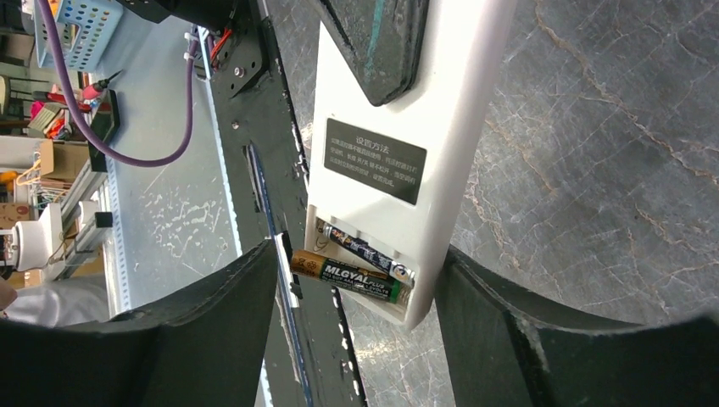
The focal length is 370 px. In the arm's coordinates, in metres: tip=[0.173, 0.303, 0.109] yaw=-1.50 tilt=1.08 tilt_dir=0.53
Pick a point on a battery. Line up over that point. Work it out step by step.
Battery: at (353, 245)
Spot straight below the gripper: (353, 245)
Gap right in the picture ≈ 0.012 m
Gap up in the picture ≈ 0.002 m
Picture right, in the arm's axes = (cos(yaw), sin(yaw)) = (cos(-1.50), sin(-1.50)) = (0.071, -0.997)
Picture up, in the arm's axes = (-sin(yaw), cos(yaw)) = (0.997, 0.071)
Move = gap right × picture right + gap up × picture up = 0.012 × (0.071, -0.997) + 0.002 × (0.997, 0.071) = (0.003, -0.012) m
Goal = tip + move = (0.173, 0.303) + (0.003, -0.012) = (0.176, 0.291) m
Distance to move = √(0.003² + (-0.012)²) = 0.012 m
Already lined up (within 0.02 m)? 0.012 < 0.02, so yes
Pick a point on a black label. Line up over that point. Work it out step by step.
Black label: at (370, 157)
Spot straight below the gripper: (353, 245)
Gap right in the picture ≈ 0.030 m
Gap up in the picture ≈ 0.030 m
Picture right, in the arm's axes = (cos(yaw), sin(yaw)) = (cos(-1.50), sin(-1.50)) = (0.071, -0.997)
Picture up, in the arm's axes = (-sin(yaw), cos(yaw)) = (0.997, 0.071)
Move = gap right × picture right + gap up × picture up = 0.030 × (0.071, -0.997) + 0.030 × (0.997, 0.071) = (0.032, -0.028) m
Goal = tip + move = (0.173, 0.303) + (0.032, -0.028) = (0.205, 0.275) m
Distance to move = √(0.032² + (-0.028)²) = 0.043 m
Already lined up (within 0.02 m)? 0.043 ≥ 0.02, so no
